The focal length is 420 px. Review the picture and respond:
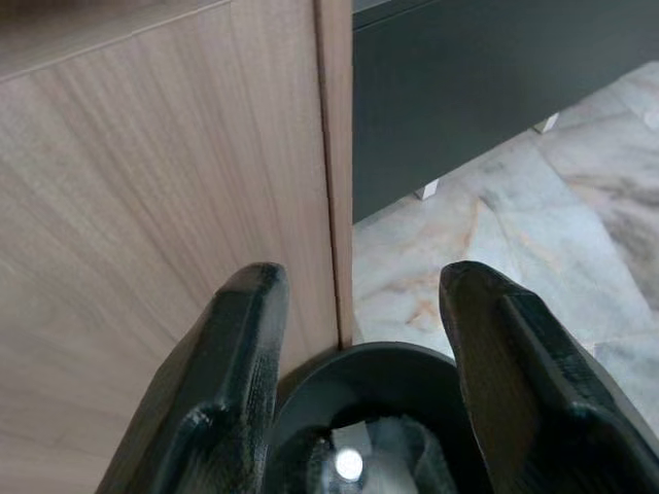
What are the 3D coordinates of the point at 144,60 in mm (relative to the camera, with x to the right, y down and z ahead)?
(-64, -63, 142)

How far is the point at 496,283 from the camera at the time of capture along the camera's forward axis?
3.16 inches

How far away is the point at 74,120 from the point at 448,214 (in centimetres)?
89.9

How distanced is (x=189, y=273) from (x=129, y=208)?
6.8cm

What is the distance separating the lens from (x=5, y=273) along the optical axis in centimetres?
17.0

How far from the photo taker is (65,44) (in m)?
0.13

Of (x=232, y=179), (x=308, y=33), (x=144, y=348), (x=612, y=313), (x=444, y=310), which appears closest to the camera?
(x=444, y=310)

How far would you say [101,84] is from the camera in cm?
14.0

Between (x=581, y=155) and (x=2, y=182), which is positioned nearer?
(x=2, y=182)

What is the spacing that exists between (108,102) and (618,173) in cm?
117.4

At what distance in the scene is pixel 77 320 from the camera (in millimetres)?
216

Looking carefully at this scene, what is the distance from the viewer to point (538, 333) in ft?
0.21

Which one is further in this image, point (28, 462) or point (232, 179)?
point (28, 462)

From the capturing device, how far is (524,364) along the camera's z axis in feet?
0.21

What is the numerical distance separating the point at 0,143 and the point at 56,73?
1.18 inches

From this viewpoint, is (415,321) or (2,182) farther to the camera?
(415,321)

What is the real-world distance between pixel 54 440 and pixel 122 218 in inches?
8.45

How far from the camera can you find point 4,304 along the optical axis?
7.14 inches

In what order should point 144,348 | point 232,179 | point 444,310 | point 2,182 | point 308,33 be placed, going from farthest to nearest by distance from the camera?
point 144,348 → point 232,179 → point 308,33 → point 2,182 → point 444,310

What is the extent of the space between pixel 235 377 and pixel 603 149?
124.9cm

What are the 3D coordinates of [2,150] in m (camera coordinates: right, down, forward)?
(-0.108, -0.030, 0.136)

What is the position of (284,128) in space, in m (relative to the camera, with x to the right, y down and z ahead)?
(-0.023, -0.057, 0.205)

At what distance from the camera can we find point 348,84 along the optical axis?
211mm
